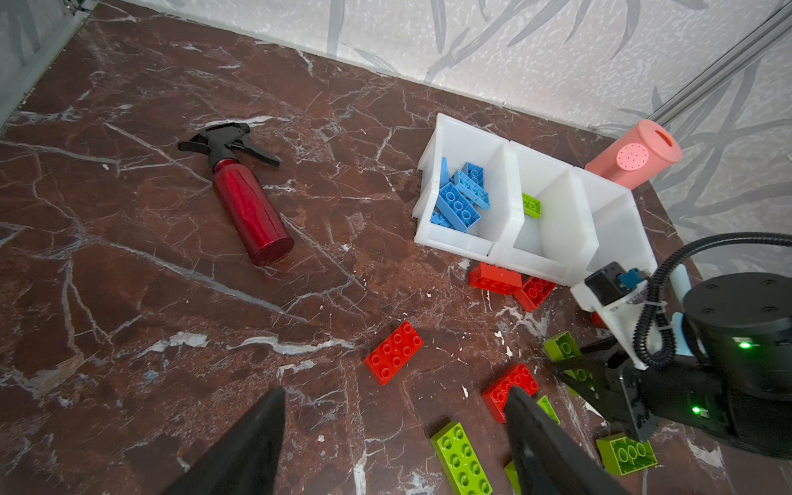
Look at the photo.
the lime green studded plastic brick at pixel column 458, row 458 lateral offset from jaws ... 2.6 inches right.
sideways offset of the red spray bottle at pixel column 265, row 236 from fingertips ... 5.2 inches left.
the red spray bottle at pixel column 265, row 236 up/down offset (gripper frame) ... 1.3 inches down.
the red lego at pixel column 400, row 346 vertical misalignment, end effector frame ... 5.7 inches down.
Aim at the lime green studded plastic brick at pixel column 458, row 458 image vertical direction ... Down.
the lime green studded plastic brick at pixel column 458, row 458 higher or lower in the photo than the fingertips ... Lower.
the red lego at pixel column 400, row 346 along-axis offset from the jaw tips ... 6.6 inches.
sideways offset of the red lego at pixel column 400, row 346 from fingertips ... 0.4 inches right.
